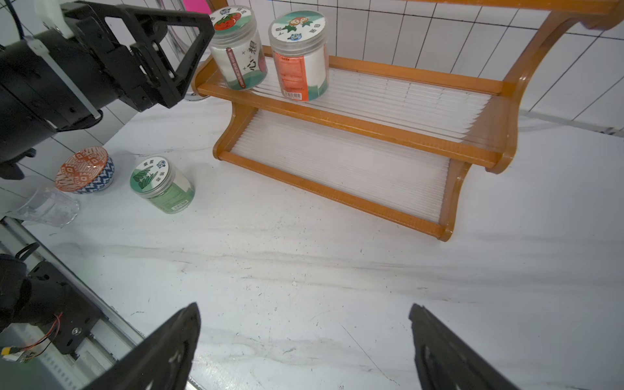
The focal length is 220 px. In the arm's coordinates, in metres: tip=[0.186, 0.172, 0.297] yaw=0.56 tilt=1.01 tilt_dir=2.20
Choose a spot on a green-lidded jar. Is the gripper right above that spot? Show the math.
Green-lidded jar: pixel (159, 183)
Where the gripper would land: (323, 332)
Gap right in the image ≈ -0.292 m
Gap up in the image ≈ 0.218 m
Image right, in the arm's axes = (cos(yaw), sin(yaw)) = (cos(0.56), sin(0.56)) = (0.847, 0.531)
Image up, in the arm's axes = (-sin(yaw), cos(yaw)) = (-0.531, 0.847)
Move = gap right · image right + gap up · image up = -0.292 · (0.847, 0.531) + 0.218 · (-0.531, 0.847) = (-0.363, 0.030) m
Goal = tip + move = (0.186, 0.172) + (-0.363, 0.030) = (-0.177, 0.202) m
Length of the move = √((-0.363)² + 0.030²) = 0.364 m
Lined up (within 0.02 m)? 0.364 ≥ 0.02, so no
